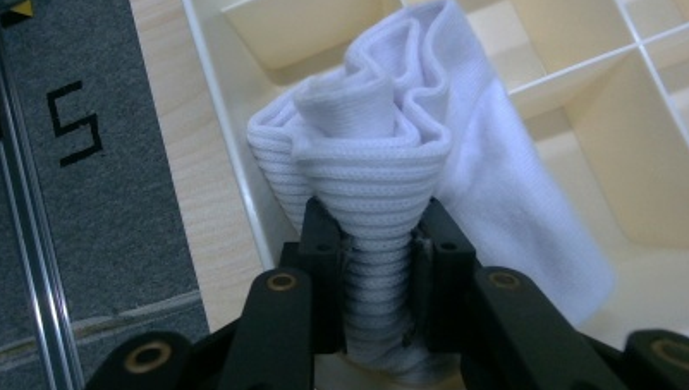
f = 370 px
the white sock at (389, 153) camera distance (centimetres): 7.9
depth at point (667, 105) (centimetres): 10.5
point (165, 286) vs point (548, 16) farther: point (165, 286)
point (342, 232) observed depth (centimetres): 8.6
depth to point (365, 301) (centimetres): 8.8
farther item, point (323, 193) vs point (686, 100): point (686, 100)
